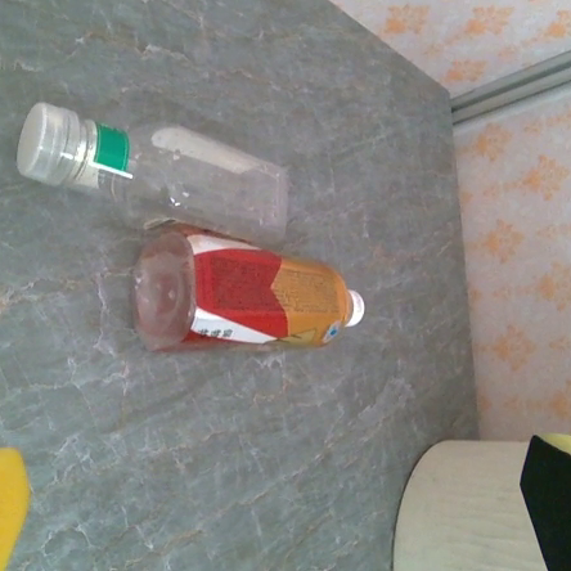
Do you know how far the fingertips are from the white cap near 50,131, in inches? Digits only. 8.5
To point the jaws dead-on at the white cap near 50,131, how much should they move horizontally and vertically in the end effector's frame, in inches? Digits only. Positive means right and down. -4.4, -1.1
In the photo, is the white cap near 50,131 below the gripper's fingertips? no
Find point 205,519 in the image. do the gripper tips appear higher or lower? higher
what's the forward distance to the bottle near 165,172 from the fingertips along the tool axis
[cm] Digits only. 21.1
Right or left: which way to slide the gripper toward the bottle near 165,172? left
